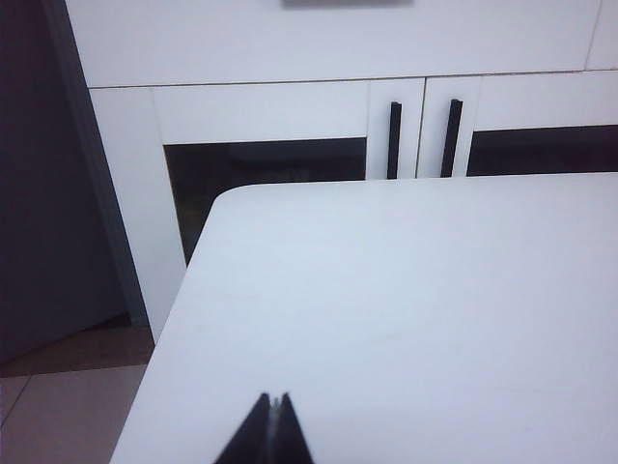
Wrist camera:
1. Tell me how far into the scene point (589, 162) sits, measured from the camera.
Depth: 61 centimeters.
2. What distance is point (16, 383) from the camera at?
Roughly 130 centimeters.
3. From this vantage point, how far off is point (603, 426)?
24 centimeters or so.
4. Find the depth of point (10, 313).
130 centimeters.
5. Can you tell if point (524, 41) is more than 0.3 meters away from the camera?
Yes
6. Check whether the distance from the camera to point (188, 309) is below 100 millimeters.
No
